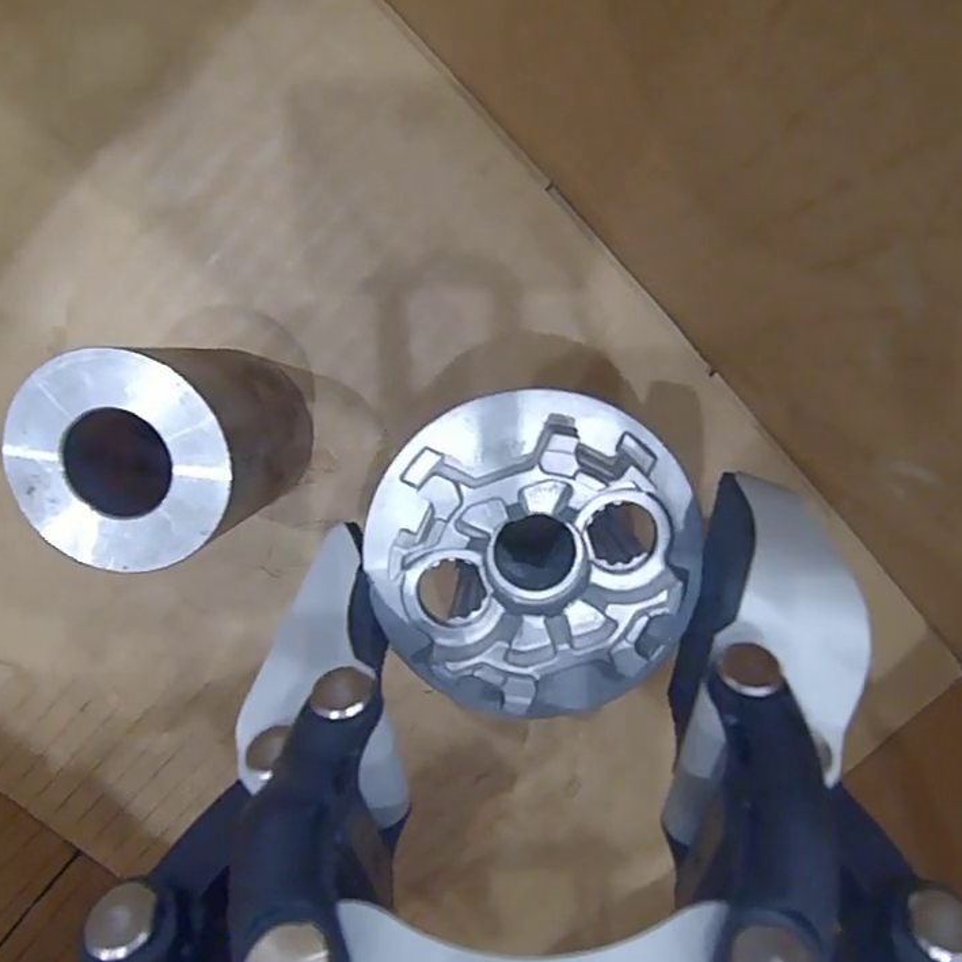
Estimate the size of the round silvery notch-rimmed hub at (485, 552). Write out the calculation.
True span: about 5.4 cm
Endpoints: (364, 552), (700, 552)
Span in pixels = 700 - 364 = 336 px
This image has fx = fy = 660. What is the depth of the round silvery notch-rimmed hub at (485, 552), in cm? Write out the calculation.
Depth = focal length * true span / span in pixels = 660 * 5.4 / 336 = 10.6 cm
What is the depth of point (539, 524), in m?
0.11
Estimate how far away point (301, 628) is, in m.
0.10
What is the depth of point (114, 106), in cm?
14.0
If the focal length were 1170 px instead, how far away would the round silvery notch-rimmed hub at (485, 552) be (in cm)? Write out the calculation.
Depth = focal length * true span / span in pixels = 1170 * 5.4 / 336 = 18.8 cm
